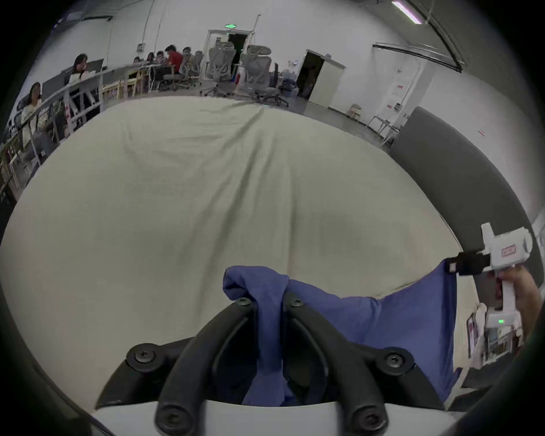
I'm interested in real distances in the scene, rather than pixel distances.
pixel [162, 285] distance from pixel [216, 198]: 167 mm.
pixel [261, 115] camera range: 640 mm.
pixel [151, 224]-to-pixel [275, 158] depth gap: 204 mm.
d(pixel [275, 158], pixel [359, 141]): 843 mm.
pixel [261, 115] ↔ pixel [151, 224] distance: 648 mm.
